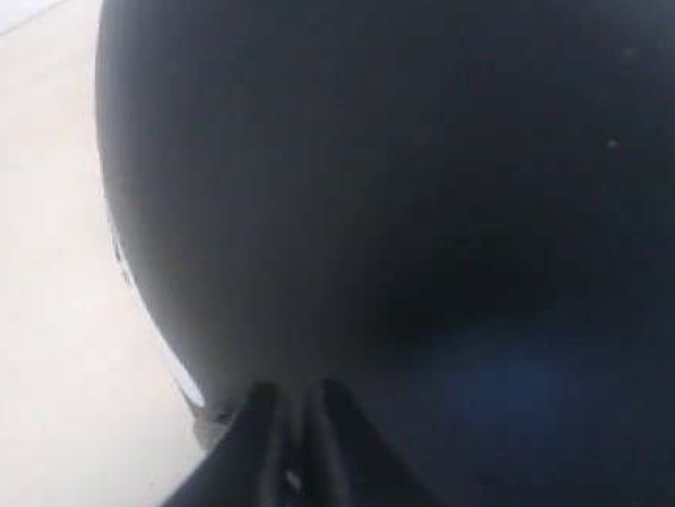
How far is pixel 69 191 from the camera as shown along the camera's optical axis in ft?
1.85

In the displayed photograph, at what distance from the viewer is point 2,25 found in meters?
0.61

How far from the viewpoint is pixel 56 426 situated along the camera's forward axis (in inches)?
19.27

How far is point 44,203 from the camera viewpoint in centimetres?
55.9

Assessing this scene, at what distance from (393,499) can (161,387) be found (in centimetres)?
43.8

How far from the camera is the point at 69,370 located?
0.51 meters

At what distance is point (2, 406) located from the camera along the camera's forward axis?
0.49 metres

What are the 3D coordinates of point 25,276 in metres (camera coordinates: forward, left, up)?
(0.534, 0.220, -0.017)

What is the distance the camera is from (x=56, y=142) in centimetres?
58.1

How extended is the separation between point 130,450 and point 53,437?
0.05 m

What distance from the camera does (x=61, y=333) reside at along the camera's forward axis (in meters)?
0.52

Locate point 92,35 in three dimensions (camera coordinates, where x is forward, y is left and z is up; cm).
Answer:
(62.5, 20.1, 17.9)

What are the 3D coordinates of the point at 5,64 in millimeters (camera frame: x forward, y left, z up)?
(611, 267, 152)

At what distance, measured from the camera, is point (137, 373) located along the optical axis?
506 millimetres
